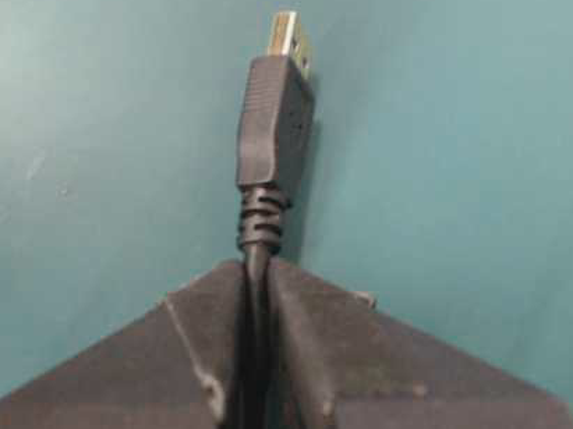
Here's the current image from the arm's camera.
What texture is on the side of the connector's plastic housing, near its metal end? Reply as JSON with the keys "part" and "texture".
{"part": "plastic housing", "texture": "fine parallel ridges"}

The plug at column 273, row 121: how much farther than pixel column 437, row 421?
82 mm

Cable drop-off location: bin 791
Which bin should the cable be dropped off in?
The cable should go in bin 791.

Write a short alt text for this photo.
A robot gripper holds a dark USB cable just below its plug, above a teal surface.

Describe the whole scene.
Two dark, worn gripper jaws come in from the bottom of the picture and pinch a dark cable between them. The cable's USB connector points up, with its metal end at the top. Behind it is a plain blue-green surface.

